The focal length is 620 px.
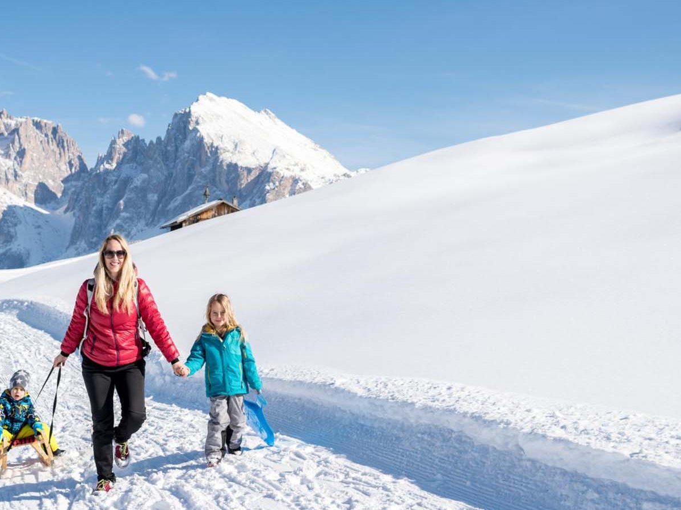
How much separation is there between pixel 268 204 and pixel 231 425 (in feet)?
95.5

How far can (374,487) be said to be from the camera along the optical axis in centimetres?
539

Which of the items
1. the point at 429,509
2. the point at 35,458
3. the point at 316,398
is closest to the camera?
the point at 429,509

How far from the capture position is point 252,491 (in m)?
5.26

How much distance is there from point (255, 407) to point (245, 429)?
1.74 ft

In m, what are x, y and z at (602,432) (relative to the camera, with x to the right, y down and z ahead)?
(2.28, 1.56, 5.64)

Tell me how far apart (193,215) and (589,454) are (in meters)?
51.3

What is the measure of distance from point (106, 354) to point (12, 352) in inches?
361

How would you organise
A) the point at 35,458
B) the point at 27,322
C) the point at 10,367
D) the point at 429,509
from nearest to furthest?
the point at 429,509, the point at 35,458, the point at 10,367, the point at 27,322

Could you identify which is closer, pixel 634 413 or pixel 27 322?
pixel 634 413

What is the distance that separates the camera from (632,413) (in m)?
6.12

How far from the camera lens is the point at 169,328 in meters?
13.2

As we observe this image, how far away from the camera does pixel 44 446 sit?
594cm

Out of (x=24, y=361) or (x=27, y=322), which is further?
(x=27, y=322)

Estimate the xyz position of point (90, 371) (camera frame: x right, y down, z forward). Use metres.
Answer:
(-2.14, 1.00, 5.12)

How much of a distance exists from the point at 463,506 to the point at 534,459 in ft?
3.25

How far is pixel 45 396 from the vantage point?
884 centimetres

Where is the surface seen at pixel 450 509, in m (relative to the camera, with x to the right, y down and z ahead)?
(0.86, 2.02, 5.02)

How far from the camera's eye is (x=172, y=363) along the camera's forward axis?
17.0 feet

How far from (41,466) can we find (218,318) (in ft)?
7.96

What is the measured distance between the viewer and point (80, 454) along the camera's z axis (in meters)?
6.27

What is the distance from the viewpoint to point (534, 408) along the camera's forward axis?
6417 mm

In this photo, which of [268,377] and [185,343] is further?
[185,343]
